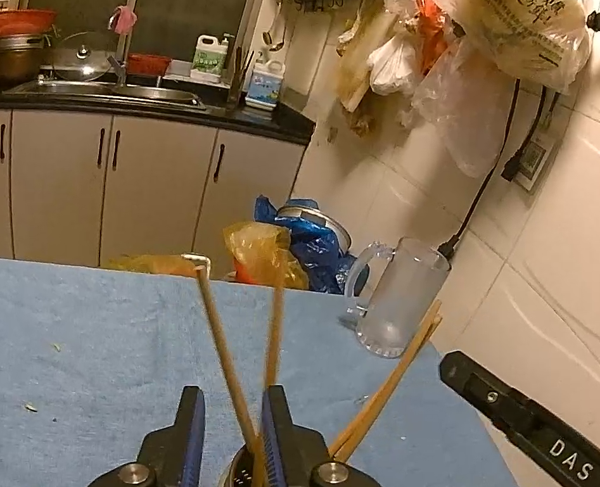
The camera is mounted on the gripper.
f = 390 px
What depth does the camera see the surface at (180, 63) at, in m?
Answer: 1.690 meters
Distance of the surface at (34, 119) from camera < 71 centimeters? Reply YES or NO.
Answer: NO
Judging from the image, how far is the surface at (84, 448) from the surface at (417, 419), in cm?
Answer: 37.7 centimeters
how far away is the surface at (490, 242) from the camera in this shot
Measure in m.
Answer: 0.670 meters
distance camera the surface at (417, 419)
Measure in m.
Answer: 0.433 meters
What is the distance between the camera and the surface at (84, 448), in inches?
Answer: 10.0 inches
